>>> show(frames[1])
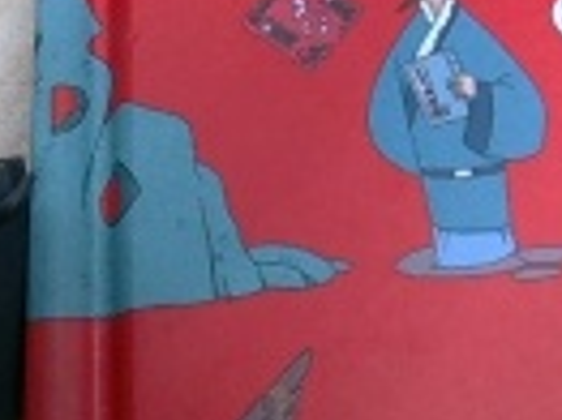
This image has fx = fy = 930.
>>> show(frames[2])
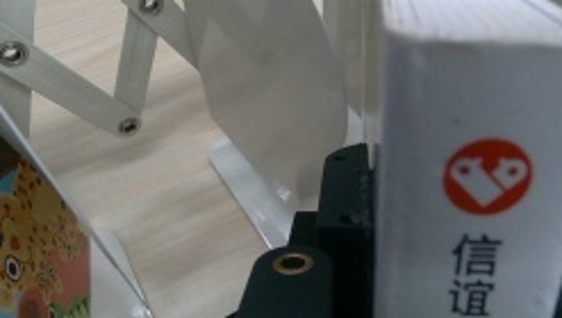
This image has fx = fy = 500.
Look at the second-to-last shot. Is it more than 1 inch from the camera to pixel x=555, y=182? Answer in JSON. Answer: {"answer": true}
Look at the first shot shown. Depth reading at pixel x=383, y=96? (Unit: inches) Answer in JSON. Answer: {"answer_in": 3.6}
